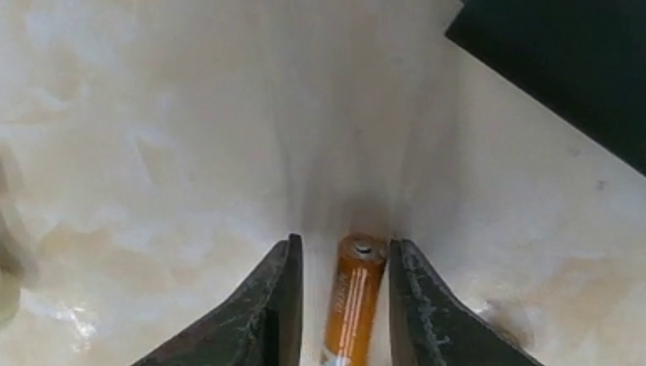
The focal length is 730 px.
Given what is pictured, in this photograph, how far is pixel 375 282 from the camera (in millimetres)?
152

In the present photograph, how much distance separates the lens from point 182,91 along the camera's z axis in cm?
14.3

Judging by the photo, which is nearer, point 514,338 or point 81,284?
point 514,338

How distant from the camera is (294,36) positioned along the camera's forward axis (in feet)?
0.429

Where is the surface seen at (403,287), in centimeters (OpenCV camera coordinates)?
(1.3, 1.7, 12.0)

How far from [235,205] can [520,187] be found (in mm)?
59

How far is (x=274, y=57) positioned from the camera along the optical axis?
134 millimetres

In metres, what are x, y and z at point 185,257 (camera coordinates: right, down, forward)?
(-0.031, 0.017, 0.167)

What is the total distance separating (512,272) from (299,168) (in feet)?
0.157

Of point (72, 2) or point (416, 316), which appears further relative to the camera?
point (72, 2)

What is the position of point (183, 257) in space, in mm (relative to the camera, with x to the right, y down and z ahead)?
(-31, 17, 167)

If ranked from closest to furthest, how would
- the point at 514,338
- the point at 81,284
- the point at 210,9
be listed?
the point at 210,9 → the point at 514,338 → the point at 81,284

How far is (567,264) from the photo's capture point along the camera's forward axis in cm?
14.1

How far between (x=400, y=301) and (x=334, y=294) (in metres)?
0.026

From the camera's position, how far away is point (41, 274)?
0.183 meters

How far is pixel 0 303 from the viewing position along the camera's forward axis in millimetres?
174

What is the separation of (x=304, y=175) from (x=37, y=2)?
61 millimetres

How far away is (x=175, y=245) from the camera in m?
0.166

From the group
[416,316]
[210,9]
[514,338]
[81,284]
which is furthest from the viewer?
[81,284]

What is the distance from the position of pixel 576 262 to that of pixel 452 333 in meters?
0.056

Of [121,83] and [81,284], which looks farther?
[81,284]

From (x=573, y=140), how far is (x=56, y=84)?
0.103m

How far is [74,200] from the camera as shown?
0.545ft
